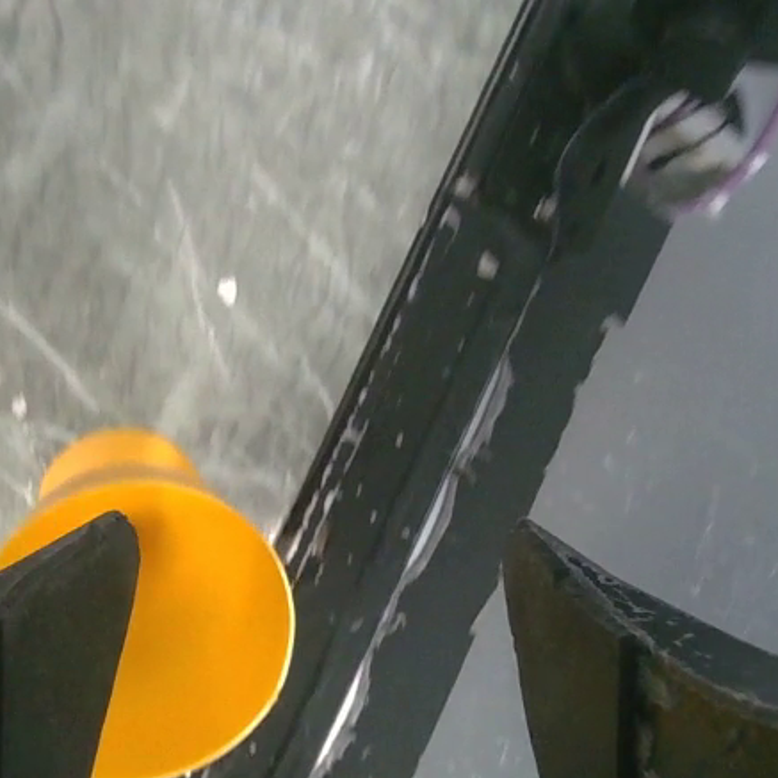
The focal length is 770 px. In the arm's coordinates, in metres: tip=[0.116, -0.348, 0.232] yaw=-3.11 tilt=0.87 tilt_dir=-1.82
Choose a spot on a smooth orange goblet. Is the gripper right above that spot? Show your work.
Smooth orange goblet: at (177, 624)
Spot straight below the gripper: (191, 438)
Gap right in the image ≈ -0.021 m
Gap up in the image ≈ -0.039 m
Image right, in the arm's axes = (cos(yaw), sin(yaw)) = (cos(-3.11), sin(-3.11)) = (-1.000, -0.032)
Image up, in the arm's axes = (-sin(yaw), cos(yaw)) = (0.032, -1.000)
Move = gap right × image right + gap up × image up = -0.021 × (-1.000, -0.032) + (-0.039) × (0.032, -1.000) = (0.020, 0.040) m
New position = tip + move = (0.116, -0.348) + (0.020, 0.040) = (0.136, -0.308) m
Distance to move = √(0.020² + 0.040²) = 0.045 m
Lined up (within 0.02 m)? 0.045 ≥ 0.02, so no
